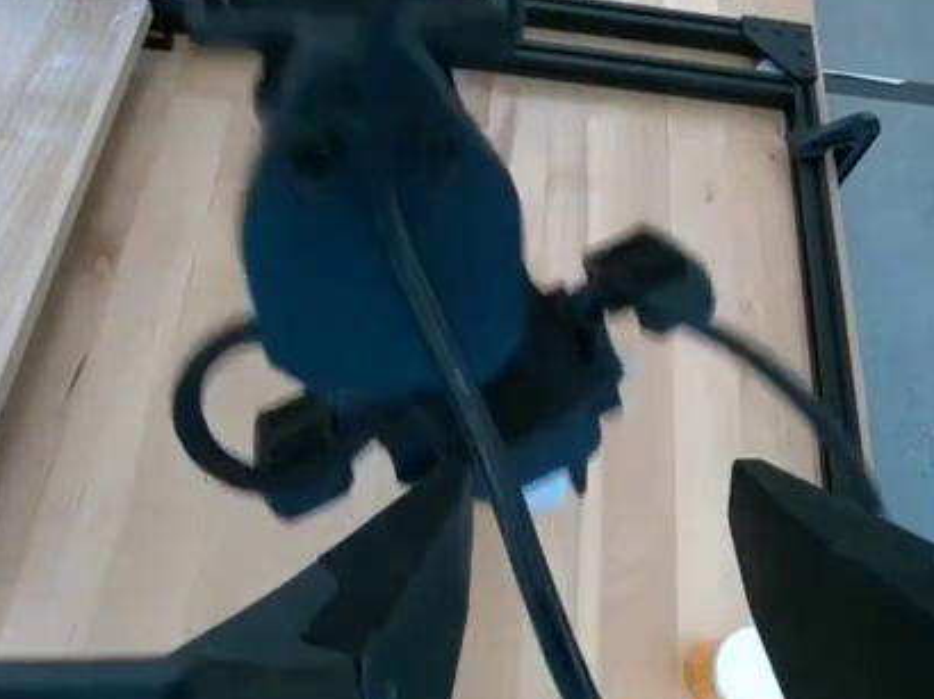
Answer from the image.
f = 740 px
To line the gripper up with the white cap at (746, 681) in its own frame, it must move 22cm down.
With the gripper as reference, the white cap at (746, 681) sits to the right.
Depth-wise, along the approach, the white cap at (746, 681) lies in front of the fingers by 20cm.
